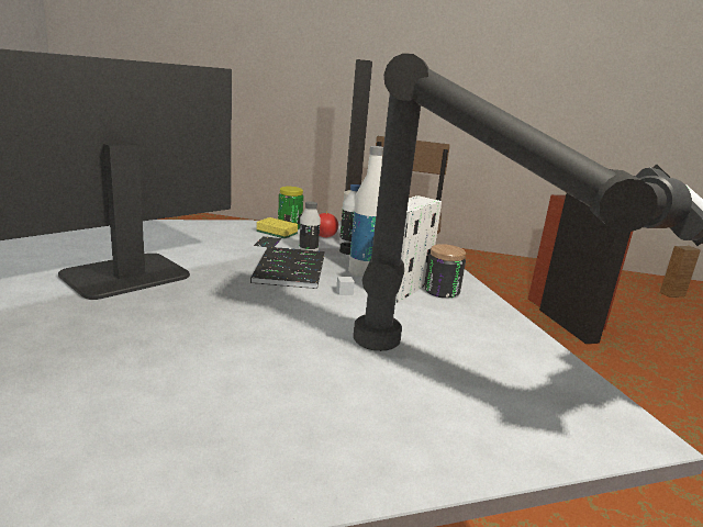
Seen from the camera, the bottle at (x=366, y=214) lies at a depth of 118.6 centimetres.
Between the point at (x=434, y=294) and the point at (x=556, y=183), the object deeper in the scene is the point at (x=434, y=294).
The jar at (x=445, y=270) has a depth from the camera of 113.1 centimetres.
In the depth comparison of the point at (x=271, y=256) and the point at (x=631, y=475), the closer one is the point at (x=631, y=475).
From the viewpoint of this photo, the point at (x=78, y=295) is 102.0 centimetres away.
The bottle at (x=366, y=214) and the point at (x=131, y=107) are 52.4 centimetres apart.
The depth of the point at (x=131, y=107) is 102.5 centimetres.
